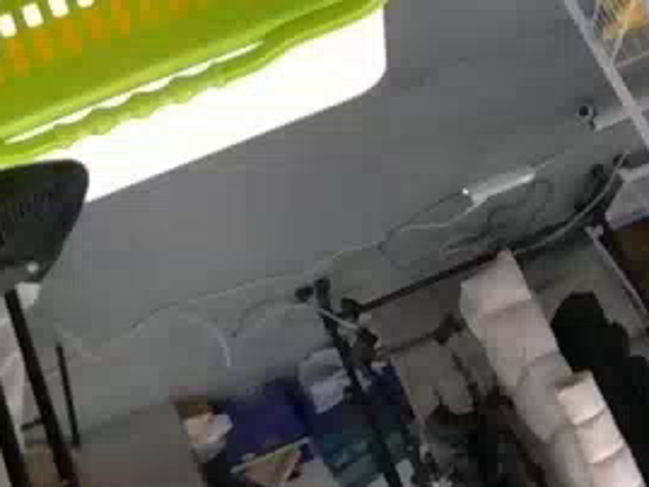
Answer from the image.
point <269, 177> observed depth (feet): 8.9
point <517, 384> observed depth (feet): 10.8
point <582, 213> observed depth (feet): 12.0
